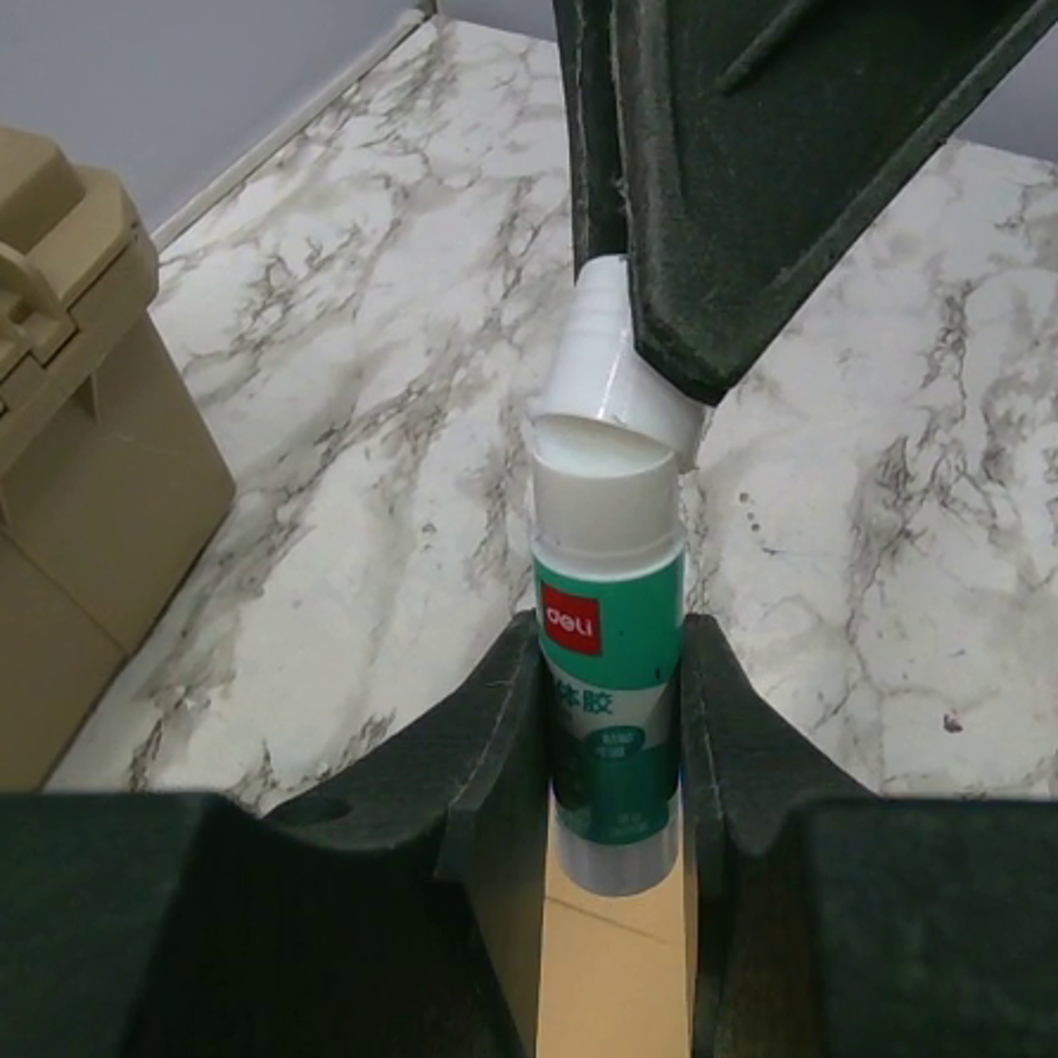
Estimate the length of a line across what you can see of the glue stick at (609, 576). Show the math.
Real span ~ 1.8 cm
Opposite edges: (537, 576), (682, 576)
Span in the image = 682 - 537 = 145 px
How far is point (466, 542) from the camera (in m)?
0.483
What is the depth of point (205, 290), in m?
0.597
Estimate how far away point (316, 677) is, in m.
0.440
